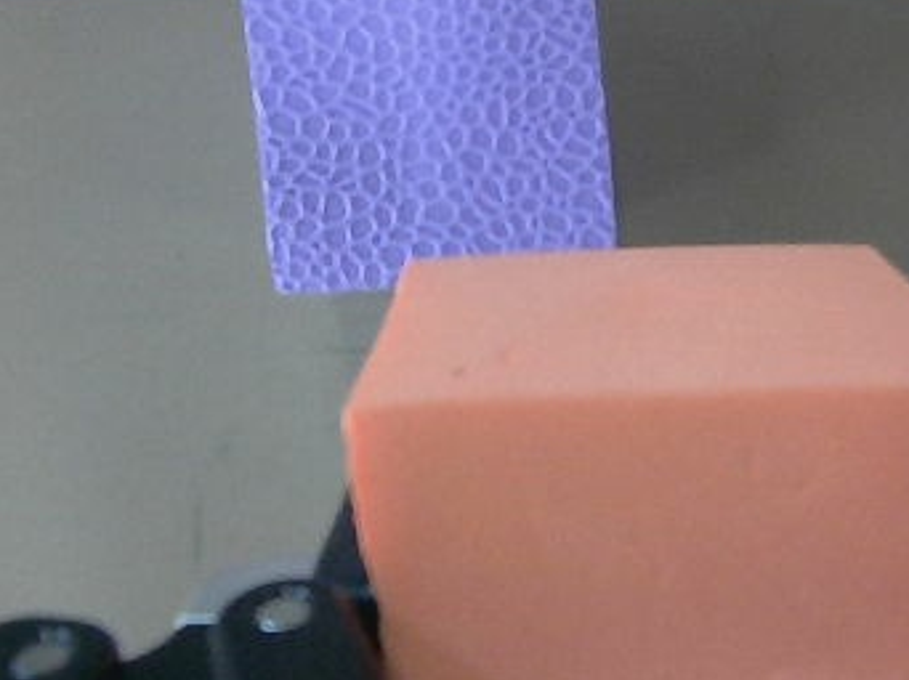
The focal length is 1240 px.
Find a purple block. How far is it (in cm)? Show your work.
Pixel: (426, 62)
Edges: (257, 123), (601, 87)
Size in pixels = sqrt((601 - 257)^2 + (123 - 87)^2) = 346 px
Actual size: about 5.7 cm
Depth = focal length * actual size / size in pixels = 1240 * 5.7 / 346 = 20.4 cm
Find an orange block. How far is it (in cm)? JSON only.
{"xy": [687, 492], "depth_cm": 11.5}
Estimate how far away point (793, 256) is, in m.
0.157
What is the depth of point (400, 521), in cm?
11.5
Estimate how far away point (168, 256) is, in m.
0.270
